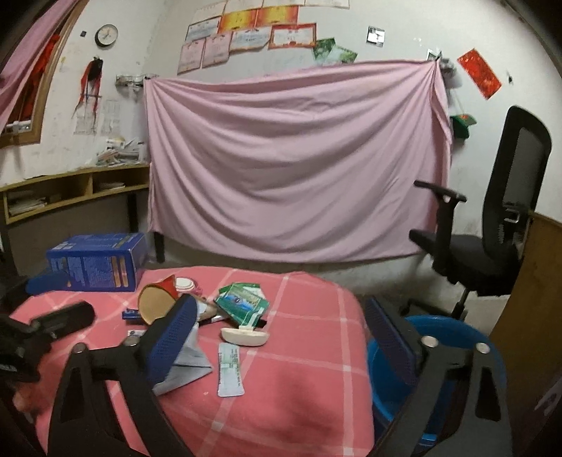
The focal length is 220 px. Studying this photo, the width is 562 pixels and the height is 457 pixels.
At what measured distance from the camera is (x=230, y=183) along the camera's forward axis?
43.36 inches

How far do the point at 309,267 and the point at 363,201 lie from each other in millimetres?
466

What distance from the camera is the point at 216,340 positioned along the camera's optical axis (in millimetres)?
220

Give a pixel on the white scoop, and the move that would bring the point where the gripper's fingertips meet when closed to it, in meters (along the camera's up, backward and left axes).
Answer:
[246,338], offset (-0.077, -0.087, 0.037)

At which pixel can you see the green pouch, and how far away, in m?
(242,302), 0.284 m

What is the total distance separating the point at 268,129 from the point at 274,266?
75.0cm

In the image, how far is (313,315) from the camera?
0.288 metres

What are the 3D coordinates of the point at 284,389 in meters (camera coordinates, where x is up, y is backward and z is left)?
(-0.139, -0.158, -0.005)

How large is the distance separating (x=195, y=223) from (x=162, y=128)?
64.3 centimetres

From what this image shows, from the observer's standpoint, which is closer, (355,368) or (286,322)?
(355,368)

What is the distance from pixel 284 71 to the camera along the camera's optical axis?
0.919 m

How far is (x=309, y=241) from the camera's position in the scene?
1.097 metres

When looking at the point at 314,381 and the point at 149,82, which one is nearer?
the point at 314,381

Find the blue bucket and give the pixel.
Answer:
(453, 338)

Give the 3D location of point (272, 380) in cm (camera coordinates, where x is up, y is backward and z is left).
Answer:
(-13.6, -16.8, 0.7)

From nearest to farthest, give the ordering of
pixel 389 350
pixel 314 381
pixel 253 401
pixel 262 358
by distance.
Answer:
pixel 389 350, pixel 253 401, pixel 314 381, pixel 262 358

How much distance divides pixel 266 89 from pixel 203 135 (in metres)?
0.418

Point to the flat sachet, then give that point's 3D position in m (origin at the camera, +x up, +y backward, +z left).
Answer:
(229, 369), at (-0.125, -0.168, 0.046)

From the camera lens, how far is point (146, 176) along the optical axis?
3.715 ft

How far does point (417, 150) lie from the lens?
873 millimetres

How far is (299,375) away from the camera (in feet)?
0.573
